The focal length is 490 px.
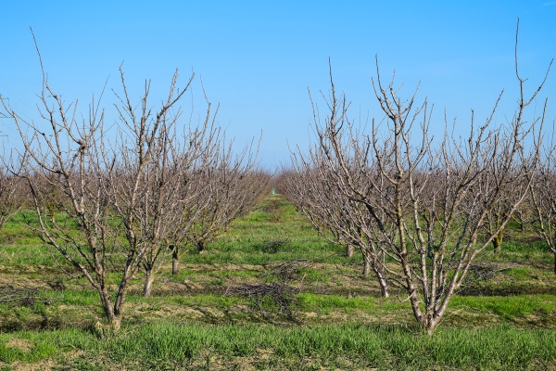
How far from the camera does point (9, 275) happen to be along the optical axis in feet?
34.6

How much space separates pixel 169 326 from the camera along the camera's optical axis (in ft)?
17.9

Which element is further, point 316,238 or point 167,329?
point 316,238

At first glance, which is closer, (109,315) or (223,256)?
(109,315)

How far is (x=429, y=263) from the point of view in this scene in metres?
12.7

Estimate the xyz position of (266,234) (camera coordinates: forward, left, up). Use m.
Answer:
(18.20, 0.43, -1.81)

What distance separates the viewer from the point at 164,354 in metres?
4.80

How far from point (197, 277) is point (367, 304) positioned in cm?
423

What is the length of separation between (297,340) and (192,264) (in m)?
7.75

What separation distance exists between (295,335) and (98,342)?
2084 millimetres

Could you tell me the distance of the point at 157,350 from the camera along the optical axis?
491 cm

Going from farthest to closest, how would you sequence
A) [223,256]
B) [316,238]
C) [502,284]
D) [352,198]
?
1. [316,238]
2. [223,256]
3. [502,284]
4. [352,198]

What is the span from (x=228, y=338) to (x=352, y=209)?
6.84ft

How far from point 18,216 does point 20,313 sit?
1854 cm

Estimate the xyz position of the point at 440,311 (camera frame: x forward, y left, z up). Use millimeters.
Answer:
(5316, -1770, -1367)

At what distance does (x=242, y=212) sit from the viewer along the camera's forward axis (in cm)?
2055

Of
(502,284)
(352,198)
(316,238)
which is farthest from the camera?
(316,238)

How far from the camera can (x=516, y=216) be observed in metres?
18.4

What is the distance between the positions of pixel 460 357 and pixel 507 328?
218 cm

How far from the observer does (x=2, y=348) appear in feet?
16.2

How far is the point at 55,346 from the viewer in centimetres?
505

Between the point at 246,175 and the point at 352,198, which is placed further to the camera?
the point at 246,175

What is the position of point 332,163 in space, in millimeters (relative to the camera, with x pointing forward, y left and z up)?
(5270, -585, 235)
